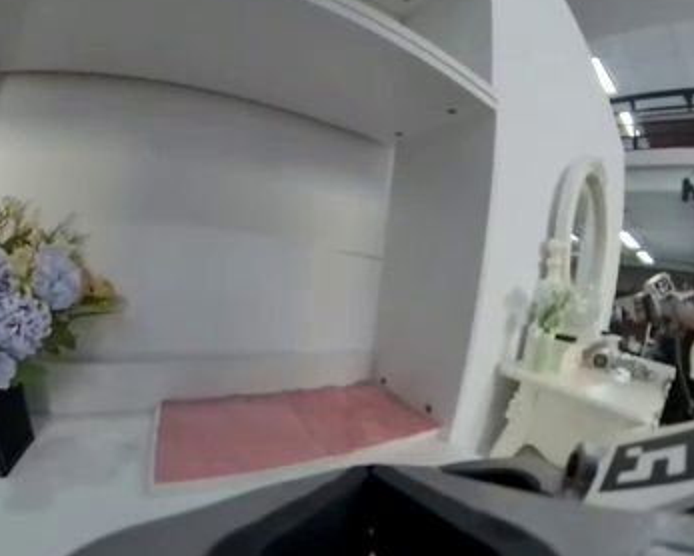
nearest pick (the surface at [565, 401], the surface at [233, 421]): The surface at [233, 421].
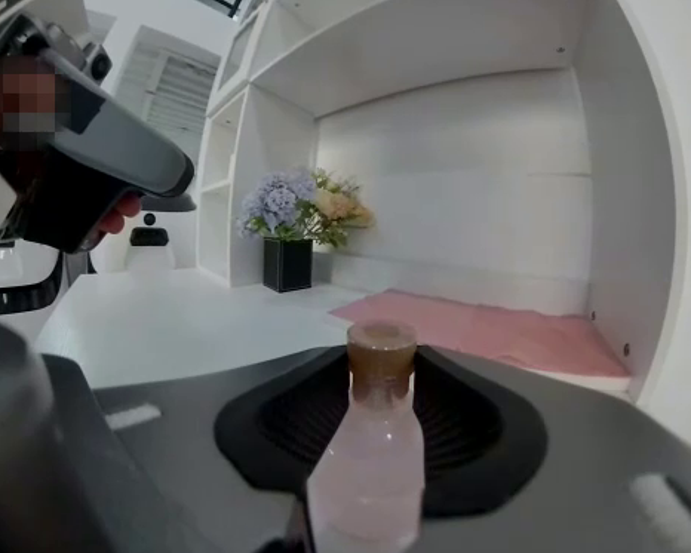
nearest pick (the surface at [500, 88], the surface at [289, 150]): The surface at [500, 88].
